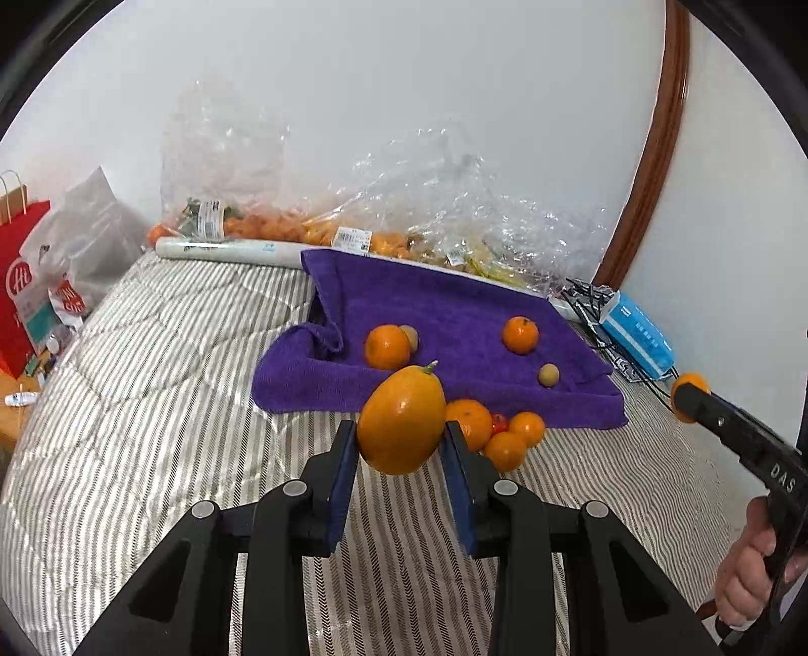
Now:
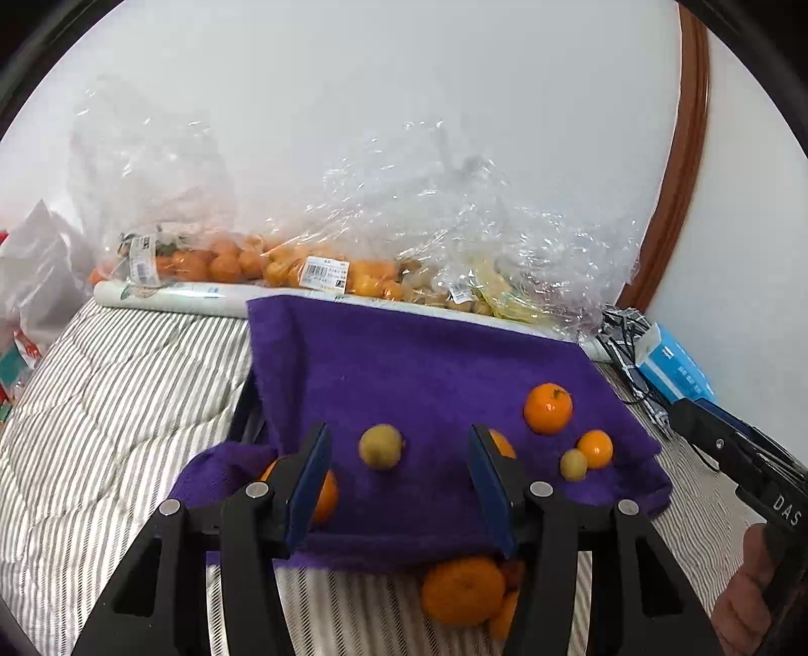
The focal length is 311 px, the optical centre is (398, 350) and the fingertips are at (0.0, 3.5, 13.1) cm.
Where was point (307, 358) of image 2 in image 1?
[346, 293]
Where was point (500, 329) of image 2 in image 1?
[486, 283]
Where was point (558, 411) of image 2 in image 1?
[527, 333]
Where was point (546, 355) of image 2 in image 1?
[521, 304]
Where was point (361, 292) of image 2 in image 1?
[381, 253]
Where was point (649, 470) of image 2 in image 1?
[603, 384]
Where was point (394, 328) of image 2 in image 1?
[408, 277]
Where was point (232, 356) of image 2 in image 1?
[288, 291]
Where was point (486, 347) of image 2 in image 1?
[476, 295]
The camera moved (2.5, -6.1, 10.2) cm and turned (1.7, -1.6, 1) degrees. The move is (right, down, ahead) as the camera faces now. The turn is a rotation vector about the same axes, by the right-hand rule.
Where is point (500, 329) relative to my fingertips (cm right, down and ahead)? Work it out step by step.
Same point in image 1: (486, 283)
Lens distortion: too large to triangulate
Estimated depth ≈ 30.4 cm
Right of the camera ≈ 10.3 cm
Down from the camera ≈ -2.1 cm
Offset = (right, down, depth) - fingertips = (10.3, -2.1, 30.4) - (0.0, 3.5, 13.1) = (10.3, -5.6, 17.3) cm
If I closed now, would that point be between the fingertips? no
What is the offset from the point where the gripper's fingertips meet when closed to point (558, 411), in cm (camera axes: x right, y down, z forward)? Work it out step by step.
Same point in image 1: (527, 333)
Lens distortion: too large to triangulate
Estimated depth ≈ 22.6 cm
Right of the camera ≈ 13.0 cm
Down from the camera ≈ 4.9 cm
Offset = (right, down, depth) - fingertips = (13.0, 4.9, 22.6) - (0.0, 3.5, 13.1) = (13.0, 1.4, 9.5) cm
If I closed now, would that point be between the fingertips? no
